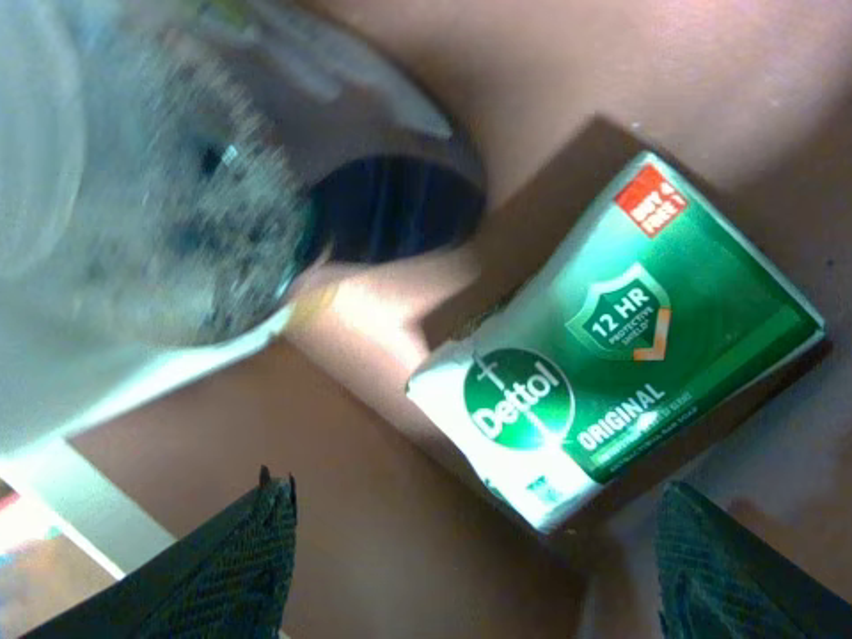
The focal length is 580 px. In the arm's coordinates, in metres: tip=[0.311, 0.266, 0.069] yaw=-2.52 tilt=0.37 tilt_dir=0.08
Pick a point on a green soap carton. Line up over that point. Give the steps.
Green soap carton: pixel (655, 318)
Spot straight below the gripper: (534, 423)
Gap right in the picture: about 0.026 m
Gap up in the picture: about 0.027 m
Picture right, in the arm's axes = (cos(yaw), sin(yaw)) = (cos(-2.52), sin(-2.52)) = (-0.813, -0.582)
Picture up, in the arm's axes = (-sin(yaw), cos(yaw)) = (0.582, -0.813)
Move = gap right * picture right + gap up * picture up = 0.026 * (-0.813, -0.582) + 0.027 * (0.582, -0.813) = (-0.005, -0.037) m
Target = tip + move = (0.311, 0.266) + (-0.005, -0.037) = (0.306, 0.229) m
Distance to move = sqrt((-0.005)^2 + (-0.037)^2) = 0.037 m
Lined up to begin with (within 0.02 m)? 0.037 >= 0.02, so no
